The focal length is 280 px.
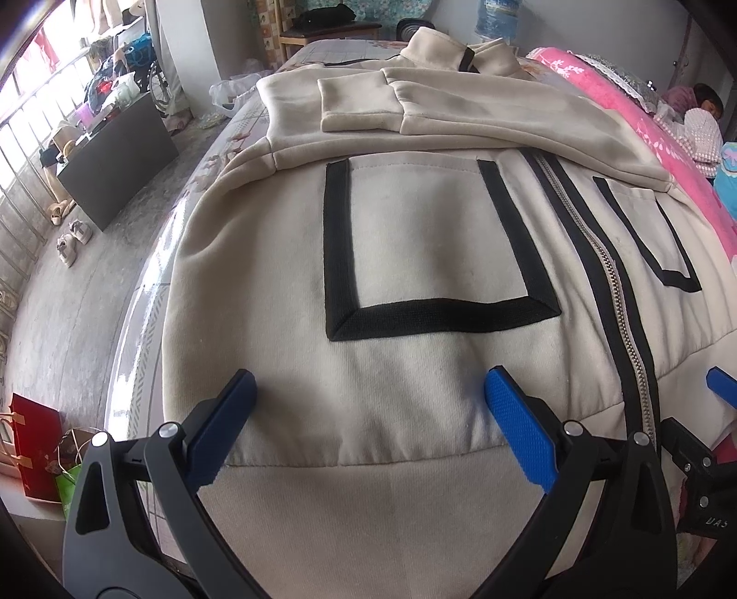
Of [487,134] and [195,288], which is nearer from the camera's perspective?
[195,288]

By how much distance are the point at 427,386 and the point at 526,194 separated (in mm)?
148

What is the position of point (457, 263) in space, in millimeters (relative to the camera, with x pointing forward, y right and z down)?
(136, 43, -16)

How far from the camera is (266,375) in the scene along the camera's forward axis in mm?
110

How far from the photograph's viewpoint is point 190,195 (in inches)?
7.05

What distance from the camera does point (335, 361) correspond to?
0.114 metres

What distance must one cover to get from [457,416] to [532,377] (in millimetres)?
40

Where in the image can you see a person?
(705, 111)

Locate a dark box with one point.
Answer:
(119, 152)

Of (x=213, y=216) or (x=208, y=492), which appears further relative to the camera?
(x=213, y=216)

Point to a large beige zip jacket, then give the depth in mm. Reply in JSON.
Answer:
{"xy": [415, 258], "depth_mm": 134}

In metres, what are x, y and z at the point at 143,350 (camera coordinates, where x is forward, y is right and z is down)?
(0.121, -0.130, 0.032)

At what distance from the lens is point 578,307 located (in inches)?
4.82

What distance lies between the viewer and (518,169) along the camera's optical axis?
0.588 feet

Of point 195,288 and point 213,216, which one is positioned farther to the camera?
point 213,216

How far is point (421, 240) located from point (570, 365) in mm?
98

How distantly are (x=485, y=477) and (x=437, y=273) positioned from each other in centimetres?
9.4

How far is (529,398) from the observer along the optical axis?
80 mm

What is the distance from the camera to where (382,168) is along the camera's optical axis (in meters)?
0.170

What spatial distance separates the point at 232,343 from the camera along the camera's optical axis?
0.380 ft
